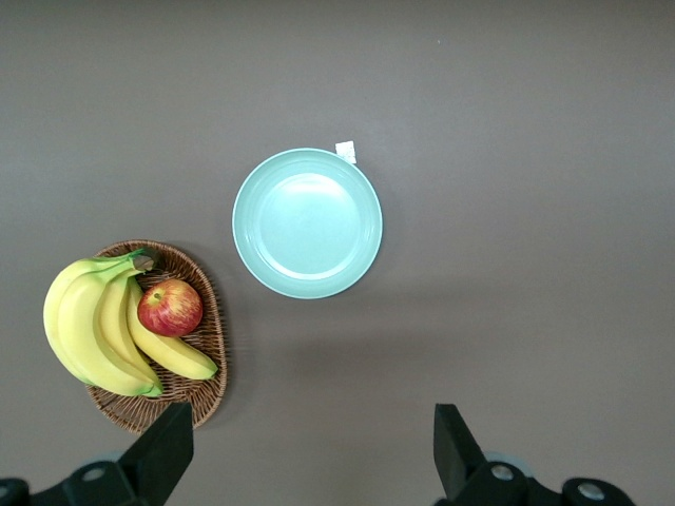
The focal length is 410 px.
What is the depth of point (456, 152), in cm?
54.3
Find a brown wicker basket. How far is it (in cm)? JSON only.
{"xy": [134, 413], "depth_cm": 57.9}
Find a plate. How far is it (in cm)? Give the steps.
Pixel: (308, 213)
Edge pixels: (232, 223), (382, 223)
Size in the image = 382 - 232 = 150 px
Physical size ≈ 19.9 cm
Depth = focal length * physical size / size in the image = 410 * 19.9 / 150 = 54.4 cm
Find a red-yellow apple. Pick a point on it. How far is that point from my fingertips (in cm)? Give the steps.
Where the fingertips would meet: pixel (315, 412), depth ≈ 16.4 cm
Red-yellow apple: pixel (170, 308), depth ≈ 51.1 cm
Ahead = object depth - fingertip depth = 51.1 - 16.4 = 34.7 cm
Right of the fingertips ≈ -20.3 cm
Down from the fingertips ≈ 0.1 cm
Distance = sqrt(ahead^2 + right^2 + down^2) = sqrt(34.7^2 + (-20.3)^2 + 0.1^2) = 40.2 cm
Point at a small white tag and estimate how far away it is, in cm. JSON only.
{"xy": [345, 150], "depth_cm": 54.9}
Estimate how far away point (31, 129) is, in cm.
56.3
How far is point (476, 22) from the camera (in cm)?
52.3
